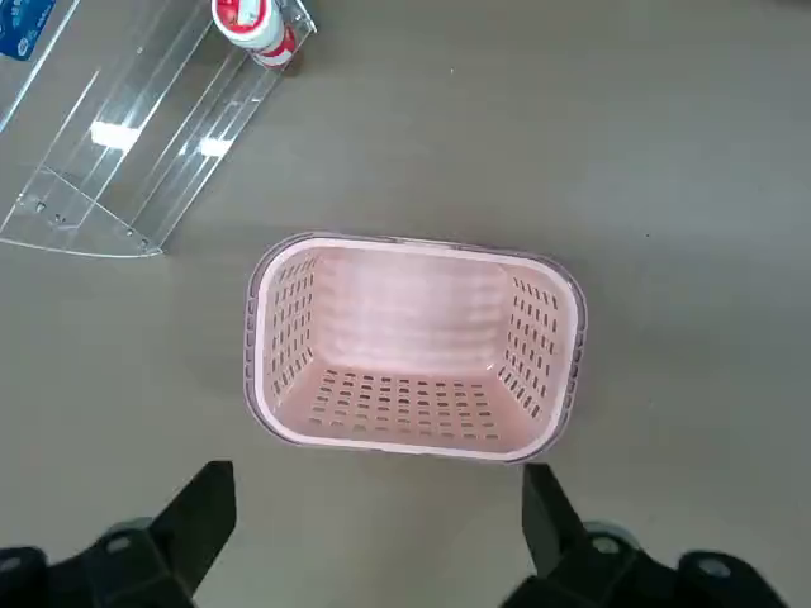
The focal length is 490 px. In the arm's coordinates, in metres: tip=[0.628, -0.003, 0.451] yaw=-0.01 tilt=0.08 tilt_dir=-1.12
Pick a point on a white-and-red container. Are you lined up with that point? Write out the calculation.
White-and-red container: at (251, 24)
Where the gripper would land: (394, 281)
Offset right in the image: about -0.121 m
Offset up in the image: about 0.244 m
Image right, in the arm's axes = (cos(yaw), sin(yaw)) = (cos(-0.01), sin(-0.01)) = (1.000, -0.010)
Image up, in the arm's axes = (-sin(yaw), cos(yaw)) = (0.010, 1.000)
Move = offset right * image right + offset up * image up = -0.121 * (1.000, -0.010) + 0.244 * (0.010, 1.000) = (-0.119, 0.245) m
New position = tip + move = (0.628, -0.003) + (-0.119, 0.245) = (0.509, 0.242) m
Distance to move = sqrt((-0.119)^2 + 0.245^2) = 0.272 m
Lined up (within 0.02 m)? 0.272 >= 0.02, so no
